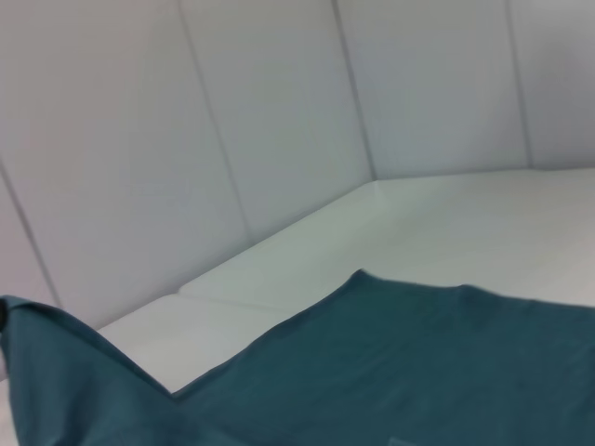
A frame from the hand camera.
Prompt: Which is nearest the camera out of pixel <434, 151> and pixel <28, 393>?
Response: pixel <28, 393>

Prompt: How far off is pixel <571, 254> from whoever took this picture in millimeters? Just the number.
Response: 700

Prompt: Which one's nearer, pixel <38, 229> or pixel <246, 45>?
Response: pixel <38, 229>

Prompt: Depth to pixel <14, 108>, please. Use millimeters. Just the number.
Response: 870

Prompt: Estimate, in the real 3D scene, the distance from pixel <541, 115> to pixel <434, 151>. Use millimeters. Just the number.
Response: 252

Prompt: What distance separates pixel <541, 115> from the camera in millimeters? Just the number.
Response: 1042

